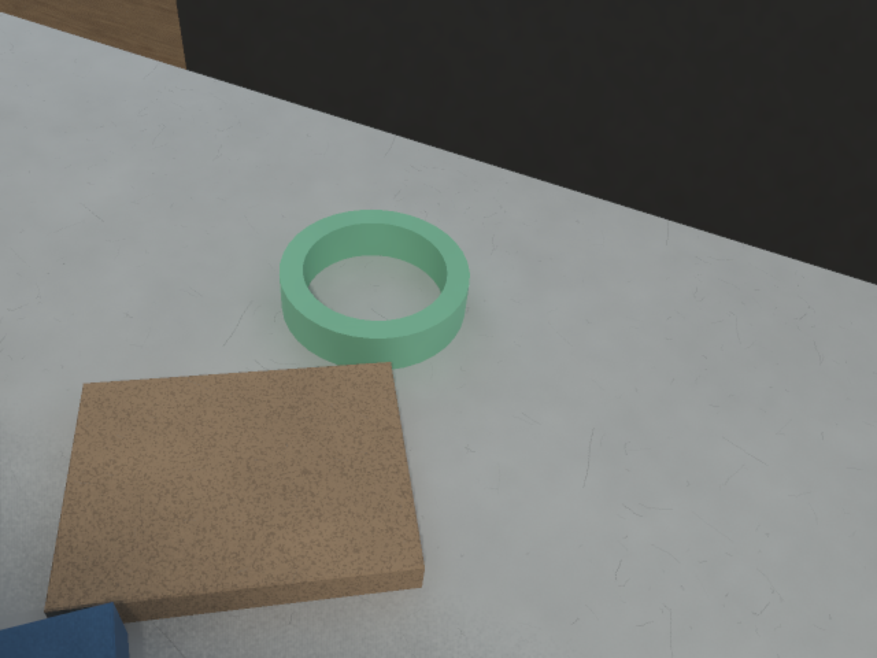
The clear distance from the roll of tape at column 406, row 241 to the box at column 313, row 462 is 1.0cm.
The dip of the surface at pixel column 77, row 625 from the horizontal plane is 0 degrees.
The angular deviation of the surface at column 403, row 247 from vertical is 0 degrees.
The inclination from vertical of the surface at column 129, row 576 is 90 degrees.
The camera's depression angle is 46 degrees.
